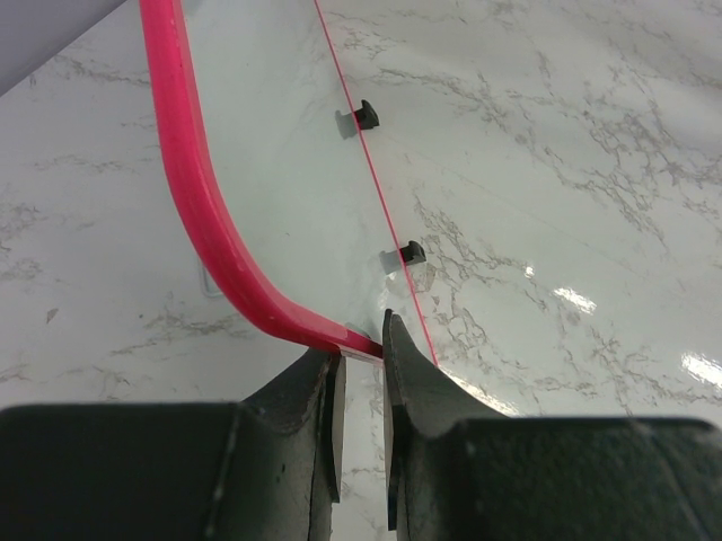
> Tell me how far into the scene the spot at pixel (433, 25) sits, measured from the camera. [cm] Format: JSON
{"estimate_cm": 50.6}
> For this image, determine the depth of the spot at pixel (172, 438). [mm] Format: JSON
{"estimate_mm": 33}
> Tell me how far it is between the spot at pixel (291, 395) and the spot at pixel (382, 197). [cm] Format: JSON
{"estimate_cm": 33.4}
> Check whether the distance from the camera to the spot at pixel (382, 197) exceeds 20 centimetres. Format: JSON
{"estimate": true}
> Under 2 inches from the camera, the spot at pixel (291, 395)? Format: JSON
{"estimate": false}
